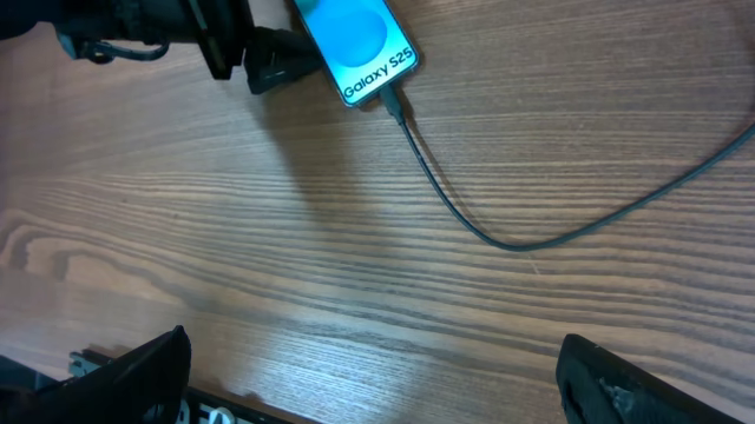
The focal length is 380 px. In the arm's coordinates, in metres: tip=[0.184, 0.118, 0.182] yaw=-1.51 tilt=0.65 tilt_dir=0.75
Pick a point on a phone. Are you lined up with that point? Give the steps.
Phone: at (368, 52)
Spot straight below the gripper: (496, 275)
Error right in the image ≈ -0.095 m
Error up in the image ≈ 0.176 m
Image right, in the arm's axes = (cos(yaw), sin(yaw)) = (cos(-1.51), sin(-1.51)) = (0.061, -0.998)
Image up, in the arm's axes = (-sin(yaw), cos(yaw)) = (0.998, 0.061)
Move = error right · image right + error up · image up = -0.095 · (0.061, -0.998) + 0.176 · (0.998, 0.061) = (0.170, 0.106) m
New position = tip + move = (0.184, 0.118) + (0.170, 0.106) = (0.354, 0.224) m
Distance to move = √(0.170² + 0.106²) = 0.200 m
Lined up (within 0.02 m)? 0.200 ≥ 0.02, so no
